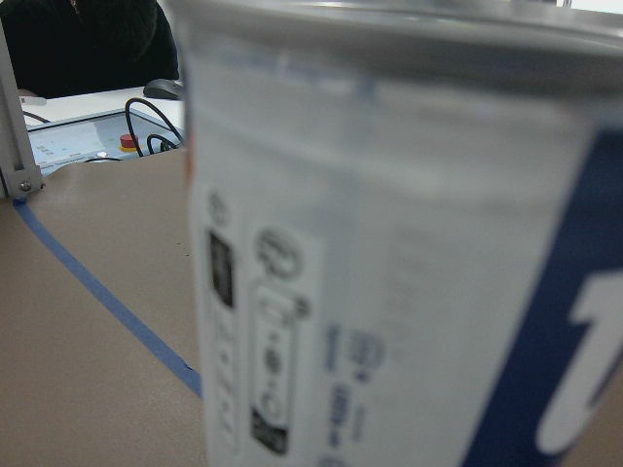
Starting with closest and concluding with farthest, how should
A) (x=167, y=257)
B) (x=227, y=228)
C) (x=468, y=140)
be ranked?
(x=468, y=140) < (x=227, y=228) < (x=167, y=257)

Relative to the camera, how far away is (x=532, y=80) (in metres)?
0.12

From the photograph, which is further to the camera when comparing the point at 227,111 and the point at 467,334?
the point at 227,111

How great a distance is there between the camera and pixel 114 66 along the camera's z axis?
4.115 feet

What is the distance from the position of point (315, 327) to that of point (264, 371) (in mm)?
26

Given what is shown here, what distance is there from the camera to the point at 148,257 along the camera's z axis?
37.2 centimetres

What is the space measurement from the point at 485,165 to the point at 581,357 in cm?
7.3

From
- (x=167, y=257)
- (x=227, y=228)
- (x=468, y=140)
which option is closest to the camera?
(x=468, y=140)

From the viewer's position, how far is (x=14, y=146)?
417 mm

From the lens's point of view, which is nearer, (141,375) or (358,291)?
(358,291)

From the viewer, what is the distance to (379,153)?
0.391ft

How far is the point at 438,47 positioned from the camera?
12.4cm

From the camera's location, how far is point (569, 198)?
4.72 inches

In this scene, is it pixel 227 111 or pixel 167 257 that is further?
pixel 167 257

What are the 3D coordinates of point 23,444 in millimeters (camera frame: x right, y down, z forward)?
(-145, 105, 226)

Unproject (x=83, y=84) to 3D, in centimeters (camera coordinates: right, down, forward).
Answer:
(-63.0, -41.8, 124.4)

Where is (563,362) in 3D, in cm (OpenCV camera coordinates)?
(7.7, 3.9, 13.8)

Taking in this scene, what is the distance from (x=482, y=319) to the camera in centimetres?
11.8

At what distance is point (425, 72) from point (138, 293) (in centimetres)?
27.6

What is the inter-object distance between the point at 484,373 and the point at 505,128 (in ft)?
0.22

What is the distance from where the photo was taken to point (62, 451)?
224 mm

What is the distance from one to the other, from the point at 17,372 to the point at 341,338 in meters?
0.23

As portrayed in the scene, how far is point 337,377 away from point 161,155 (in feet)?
1.61
